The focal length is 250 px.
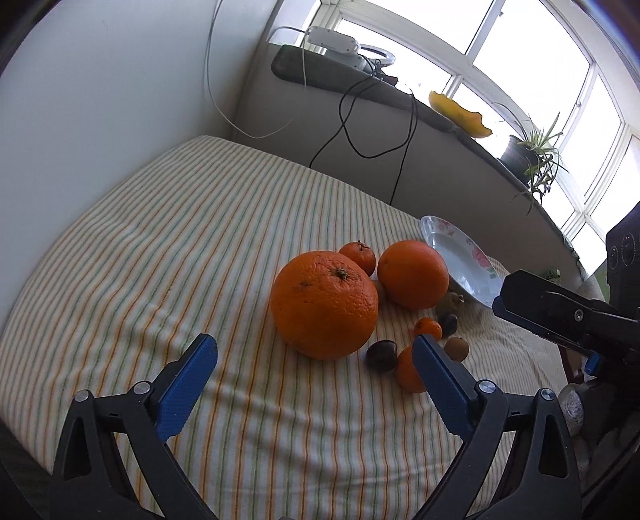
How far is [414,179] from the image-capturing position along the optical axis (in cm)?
53.8

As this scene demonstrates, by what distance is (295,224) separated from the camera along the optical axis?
0.852 ft

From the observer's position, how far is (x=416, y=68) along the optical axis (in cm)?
87.4

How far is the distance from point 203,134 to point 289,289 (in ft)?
1.23

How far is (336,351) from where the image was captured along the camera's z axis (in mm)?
144

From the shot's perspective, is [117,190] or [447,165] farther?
[447,165]

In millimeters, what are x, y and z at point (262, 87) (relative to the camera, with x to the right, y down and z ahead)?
(-113, -383, 418)

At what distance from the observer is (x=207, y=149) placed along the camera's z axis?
0.991 feet

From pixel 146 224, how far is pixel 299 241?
0.15 metres

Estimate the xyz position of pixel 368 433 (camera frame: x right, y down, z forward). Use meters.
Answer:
(0.035, 0.111, 0.133)

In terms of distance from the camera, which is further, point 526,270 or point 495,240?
point 526,270

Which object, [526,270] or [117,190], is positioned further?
[526,270]

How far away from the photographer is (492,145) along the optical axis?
60.5cm

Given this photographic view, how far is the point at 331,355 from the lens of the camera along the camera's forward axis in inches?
5.78

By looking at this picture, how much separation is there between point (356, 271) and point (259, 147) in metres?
0.48

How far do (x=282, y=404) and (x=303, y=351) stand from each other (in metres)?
0.04

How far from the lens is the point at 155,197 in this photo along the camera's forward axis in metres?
0.20
